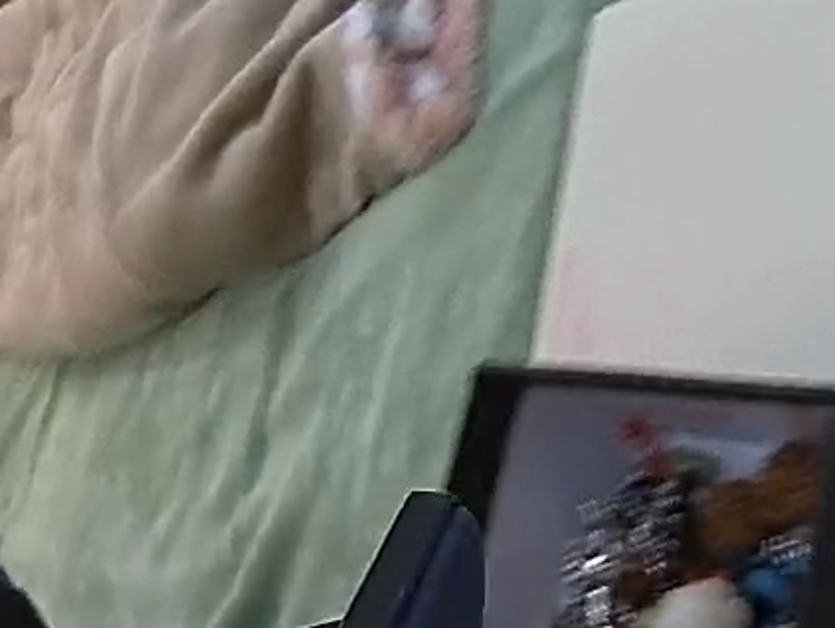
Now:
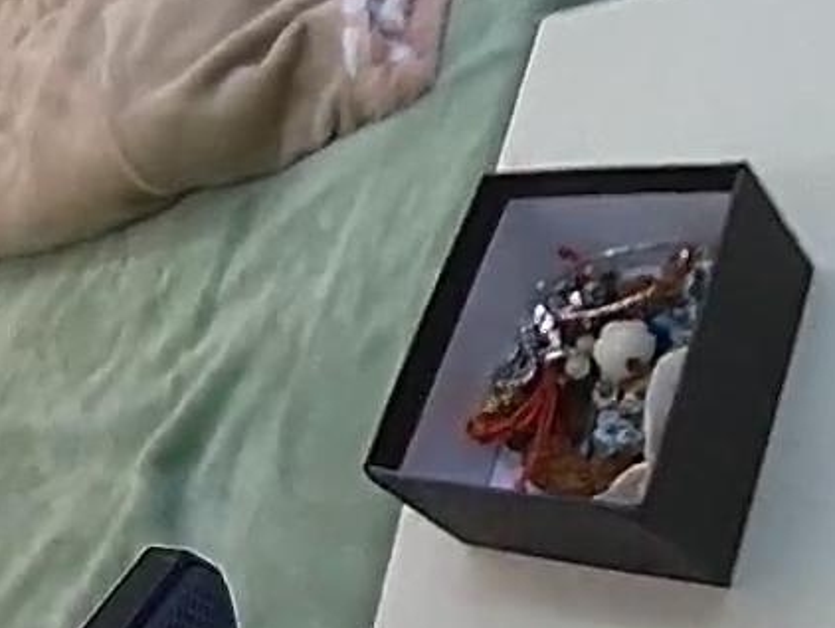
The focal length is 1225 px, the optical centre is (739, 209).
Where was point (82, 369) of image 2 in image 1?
[148, 508]
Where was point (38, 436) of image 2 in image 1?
[117, 591]
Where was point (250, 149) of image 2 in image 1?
[272, 232]
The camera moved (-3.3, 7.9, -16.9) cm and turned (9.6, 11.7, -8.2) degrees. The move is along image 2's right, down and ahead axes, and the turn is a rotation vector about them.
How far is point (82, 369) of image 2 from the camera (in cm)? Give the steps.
Same point in image 1: (148, 508)
Lens distortion: too large to triangulate
Depth by eye ≈ 56.8 cm
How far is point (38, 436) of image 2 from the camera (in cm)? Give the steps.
Same point in image 1: (117, 591)
Lens distortion: too large to triangulate
Depth by eye ≈ 55.2 cm
